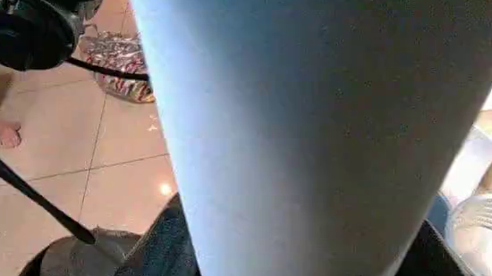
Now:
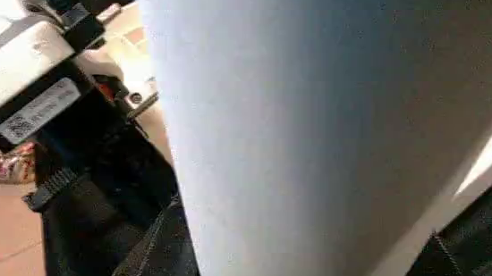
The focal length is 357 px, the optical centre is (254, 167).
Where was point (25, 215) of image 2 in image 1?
[132, 132]
